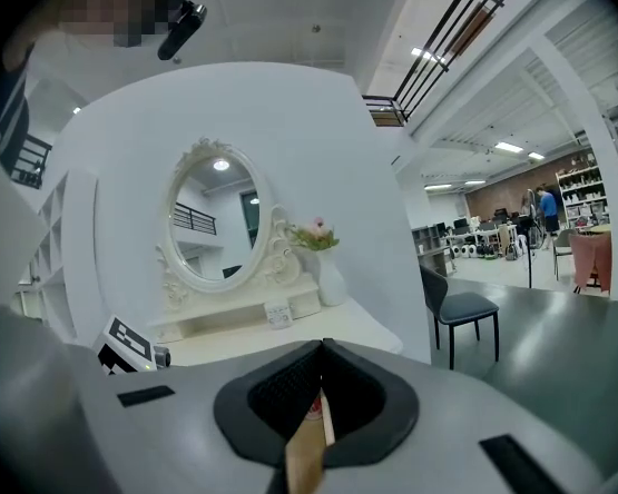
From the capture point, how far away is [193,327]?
0.567 meters

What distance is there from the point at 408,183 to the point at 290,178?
3836 millimetres

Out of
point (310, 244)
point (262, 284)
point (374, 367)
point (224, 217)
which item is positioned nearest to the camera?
point (374, 367)

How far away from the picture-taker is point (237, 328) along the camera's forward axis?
1.800 ft

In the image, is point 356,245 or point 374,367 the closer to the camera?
point 374,367

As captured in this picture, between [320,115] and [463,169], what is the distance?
4710 mm

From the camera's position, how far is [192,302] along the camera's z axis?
0.628m

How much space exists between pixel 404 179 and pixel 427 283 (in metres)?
3.631

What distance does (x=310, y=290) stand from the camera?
0.521 meters

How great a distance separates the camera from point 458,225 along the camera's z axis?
3749mm

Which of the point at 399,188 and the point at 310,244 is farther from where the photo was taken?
the point at 399,188

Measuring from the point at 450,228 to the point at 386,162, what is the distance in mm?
4637

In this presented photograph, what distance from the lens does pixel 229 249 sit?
2.264 feet

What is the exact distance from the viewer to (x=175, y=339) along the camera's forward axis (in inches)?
19.98

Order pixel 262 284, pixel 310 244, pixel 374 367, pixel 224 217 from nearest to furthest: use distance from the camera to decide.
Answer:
1. pixel 374 367
2. pixel 310 244
3. pixel 262 284
4. pixel 224 217

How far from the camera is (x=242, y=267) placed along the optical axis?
25.43 inches

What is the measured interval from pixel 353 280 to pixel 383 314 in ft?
0.707

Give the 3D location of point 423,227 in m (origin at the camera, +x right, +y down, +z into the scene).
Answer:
(2.496, -0.458, 3.201)

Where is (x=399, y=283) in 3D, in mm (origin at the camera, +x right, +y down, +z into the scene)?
(409, 163, 689)

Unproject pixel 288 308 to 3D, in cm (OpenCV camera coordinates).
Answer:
(-6.0, 18.0, 47.2)

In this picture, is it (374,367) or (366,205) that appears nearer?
(374,367)

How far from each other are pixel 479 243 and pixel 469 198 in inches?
62.16

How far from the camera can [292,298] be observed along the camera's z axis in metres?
0.507
